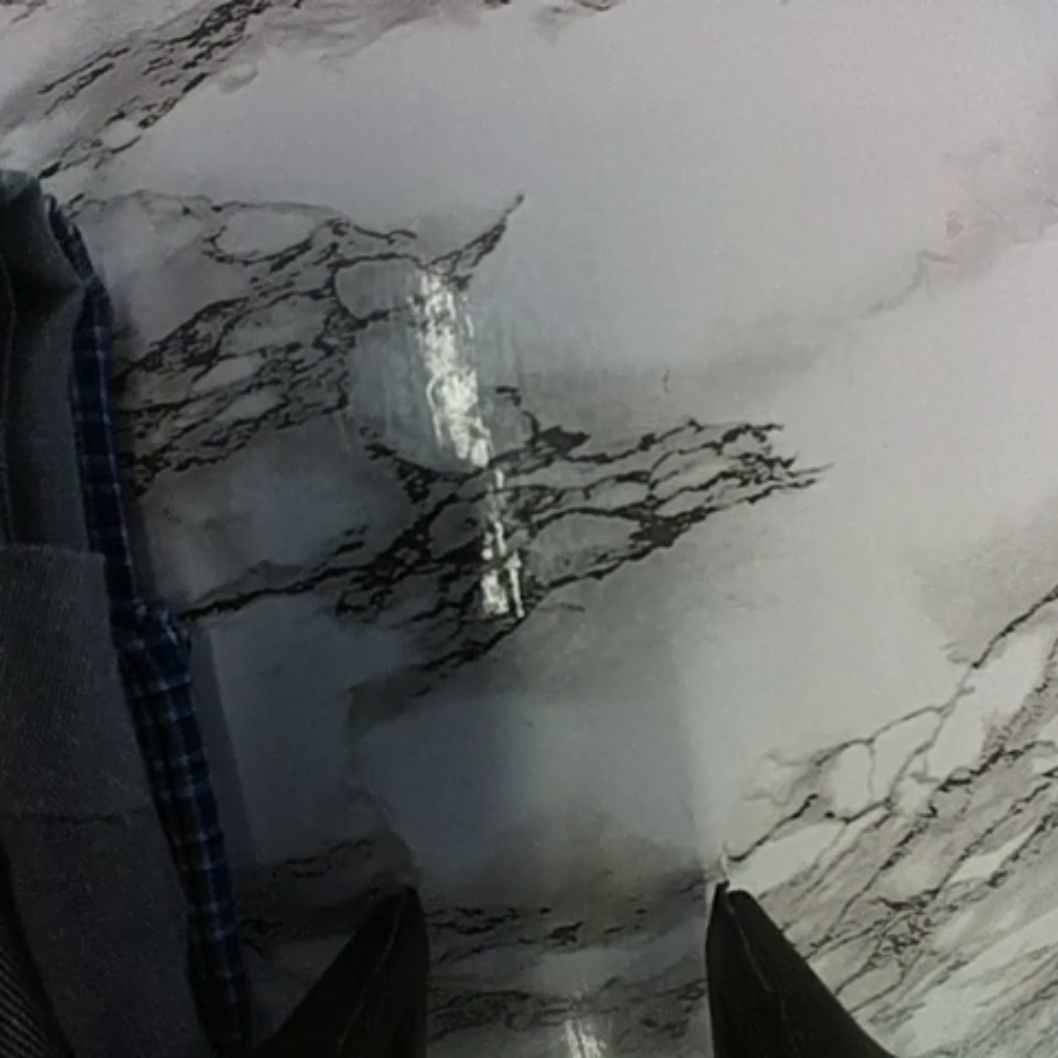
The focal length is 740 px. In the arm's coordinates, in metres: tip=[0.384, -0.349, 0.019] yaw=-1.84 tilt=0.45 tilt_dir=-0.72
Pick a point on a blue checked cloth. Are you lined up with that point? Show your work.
Blue checked cloth: at (153, 644)
Going straight down, the gripper lands at: (557, 905)
Error right in the picture ≈ -0.047 m
Error up in the picture ≈ 0.044 m
Picture right, in the arm's axes = (cos(yaw), sin(yaw)) = (cos(-1.84), sin(-1.84)) = (-0.266, -0.964)
Picture up, in the arm's axes = (-sin(yaw), cos(yaw)) = (0.964, -0.266)
Move = error right * picture right + error up * picture up = -0.047 * (-0.266, -0.964) + 0.044 * (0.964, -0.266) = (0.055, 0.034) m
New position = tip + move = (0.384, -0.349) + (0.055, 0.034) = (0.439, -0.315) m
Length of the move = sqrt(0.055^2 + 0.034^2) = 0.065 m
Lined up (within 0.02 m)? 0.065 >= 0.02, so no
